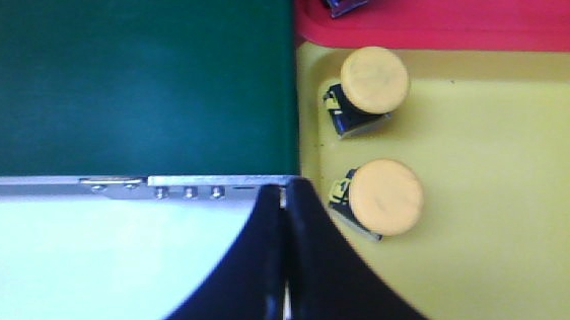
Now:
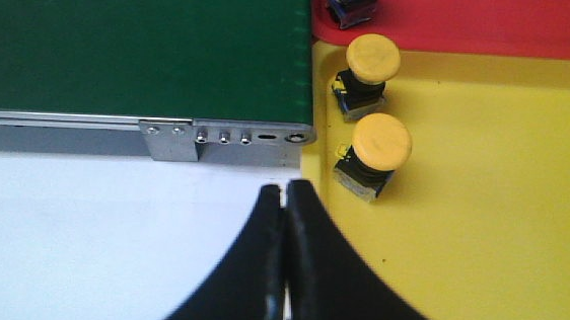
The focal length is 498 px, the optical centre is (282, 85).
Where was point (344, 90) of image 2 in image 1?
[339, 110]
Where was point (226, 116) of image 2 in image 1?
[191, 171]
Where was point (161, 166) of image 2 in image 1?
[121, 207]
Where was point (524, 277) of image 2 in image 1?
[549, 319]
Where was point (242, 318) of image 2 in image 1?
on the gripper
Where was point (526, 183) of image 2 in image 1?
[553, 204]
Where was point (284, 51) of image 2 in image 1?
[261, 73]
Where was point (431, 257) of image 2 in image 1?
[443, 302]
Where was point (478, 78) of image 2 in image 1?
[499, 74]
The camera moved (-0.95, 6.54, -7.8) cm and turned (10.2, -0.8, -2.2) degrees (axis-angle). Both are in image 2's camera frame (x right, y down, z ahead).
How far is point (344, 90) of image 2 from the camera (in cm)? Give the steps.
Same point in image 1: (339, 110)
Lens distortion: small
With the camera's turn undone = (339, 110) rotated by (-10.2, 0.8, 2.2) degrees = (345, 203)
Parallax in y = 203 − 90 = 113 px
Pixels from centre = 203 − 85 = 118 px
Depth = (focal length × move down − pixels from centre × move ahead) ÷ parallax = (498 × 6.54 − 118 × (-7.8)) ÷ 113 = (3256.92 − (-920.4)) ÷ 113 = 4177.32 ÷ 113 = 37.0 cm
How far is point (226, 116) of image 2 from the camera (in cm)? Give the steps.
Same point in image 1: (191, 171)
Lens distortion: small
With the camera's turn undone = (191, 171) rotated by (-10.2, 0.8, 2.2) degrees = (189, 262)
Parallax in y = 262 − 116 = 146 px
Pixels from centre = 262 − 85 = 177 px
Depth = (focal length × move down − pixels from centre × move ahead) ÷ parallax = (498 × 6.54 − 177 × (-7.8)) ÷ 146 = (3256.92 − (-1380.6)) ÷ 146 = 4637.52 ÷ 146 = 31.8 cm
